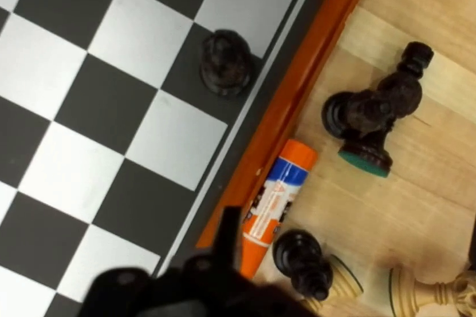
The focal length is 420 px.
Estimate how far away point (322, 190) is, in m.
0.25
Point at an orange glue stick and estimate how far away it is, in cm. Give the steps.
Pixel: (276, 197)
Edge pixels: (254, 198), (285, 215)
Apparent size = √((285 − 254)² + (215 − 198)²) = 35 px
True size ≈ 1.9 cm
Distance = focal length × true size ÷ apparent size = 420 × 1.9 ÷ 35 = 22.8 cm
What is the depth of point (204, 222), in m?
0.23
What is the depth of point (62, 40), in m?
0.21
